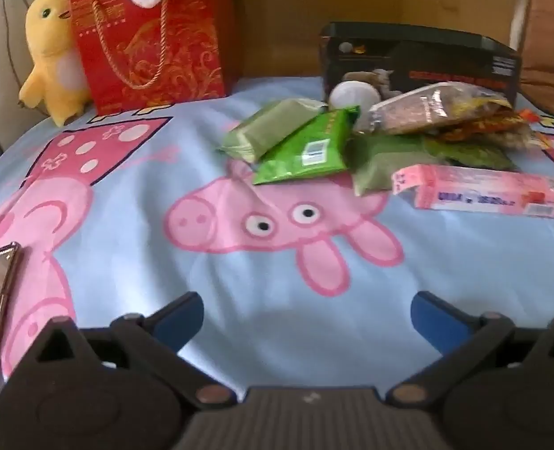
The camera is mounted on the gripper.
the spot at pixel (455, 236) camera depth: 179 mm.
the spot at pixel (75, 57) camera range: 364 mm.
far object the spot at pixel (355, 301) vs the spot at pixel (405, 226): The spot at pixel (405, 226).
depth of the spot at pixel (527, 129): 214 mm.
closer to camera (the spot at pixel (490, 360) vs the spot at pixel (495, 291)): The spot at pixel (490, 360).
